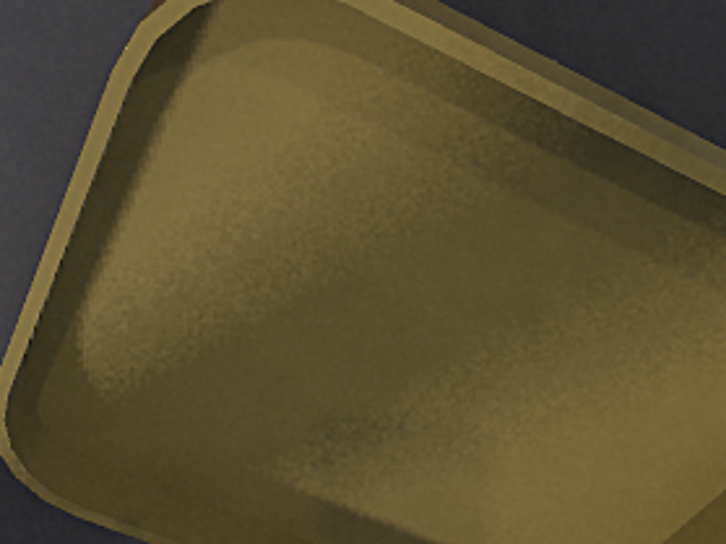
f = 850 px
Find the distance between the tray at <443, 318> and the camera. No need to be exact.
Looks like 276 millimeters.

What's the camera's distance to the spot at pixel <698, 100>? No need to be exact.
Its depth is about 249 millimeters.

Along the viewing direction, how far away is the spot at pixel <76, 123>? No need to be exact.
About 238 millimeters from the camera.

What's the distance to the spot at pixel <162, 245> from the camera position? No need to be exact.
Maybe 256 millimeters.

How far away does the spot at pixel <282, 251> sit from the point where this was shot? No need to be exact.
I'd estimate 260 millimeters.

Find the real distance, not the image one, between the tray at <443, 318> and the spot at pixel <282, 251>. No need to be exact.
Around 56 millimeters.

